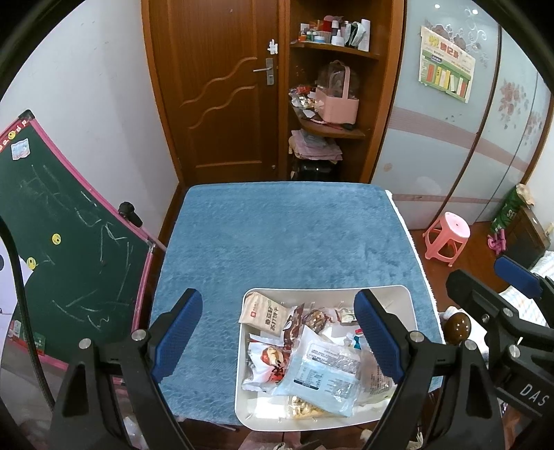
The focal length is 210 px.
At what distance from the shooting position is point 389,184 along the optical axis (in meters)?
1.056

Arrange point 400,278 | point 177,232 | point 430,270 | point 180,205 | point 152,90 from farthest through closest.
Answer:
1. point 180,205
2. point 430,270
3. point 152,90
4. point 177,232
5. point 400,278

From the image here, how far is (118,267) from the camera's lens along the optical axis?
51.0 centimetres

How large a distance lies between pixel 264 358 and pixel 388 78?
3.223 feet

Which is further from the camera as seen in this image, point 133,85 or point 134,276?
point 133,85

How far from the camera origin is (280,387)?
268 millimetres

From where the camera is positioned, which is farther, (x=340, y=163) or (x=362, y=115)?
(x=340, y=163)

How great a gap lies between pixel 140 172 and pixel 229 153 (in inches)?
27.45

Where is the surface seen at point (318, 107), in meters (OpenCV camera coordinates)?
(0.229, -0.671, 0.965)

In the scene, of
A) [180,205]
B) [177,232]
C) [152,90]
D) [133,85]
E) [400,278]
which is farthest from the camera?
[180,205]

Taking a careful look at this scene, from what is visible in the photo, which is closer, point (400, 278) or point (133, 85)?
point (400, 278)

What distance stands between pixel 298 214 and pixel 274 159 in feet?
3.756

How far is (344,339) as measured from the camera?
36.9cm

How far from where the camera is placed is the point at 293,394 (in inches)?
10.10

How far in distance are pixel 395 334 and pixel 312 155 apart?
1.216 m

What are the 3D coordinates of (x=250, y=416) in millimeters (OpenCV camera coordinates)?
(-43, 319, 273)

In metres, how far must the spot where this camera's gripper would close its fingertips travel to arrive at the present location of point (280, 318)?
0.261

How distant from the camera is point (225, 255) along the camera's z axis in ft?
1.633

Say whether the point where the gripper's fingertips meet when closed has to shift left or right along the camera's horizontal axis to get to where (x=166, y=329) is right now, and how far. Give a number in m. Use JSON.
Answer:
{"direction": "left", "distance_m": 0.046}

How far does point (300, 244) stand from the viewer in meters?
0.518

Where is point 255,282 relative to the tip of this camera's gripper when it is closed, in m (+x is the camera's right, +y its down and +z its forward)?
(-0.044, 0.069, 0.324)

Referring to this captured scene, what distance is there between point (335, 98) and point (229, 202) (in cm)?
71.3

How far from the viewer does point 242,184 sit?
26.36 inches

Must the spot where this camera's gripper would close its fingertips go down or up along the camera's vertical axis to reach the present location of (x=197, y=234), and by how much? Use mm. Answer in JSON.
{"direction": "up", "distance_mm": 36}

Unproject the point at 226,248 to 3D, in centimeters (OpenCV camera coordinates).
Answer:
(-11.8, 3.3, 51.1)

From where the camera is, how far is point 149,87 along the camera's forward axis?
0.948 meters

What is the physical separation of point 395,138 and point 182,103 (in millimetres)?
1318
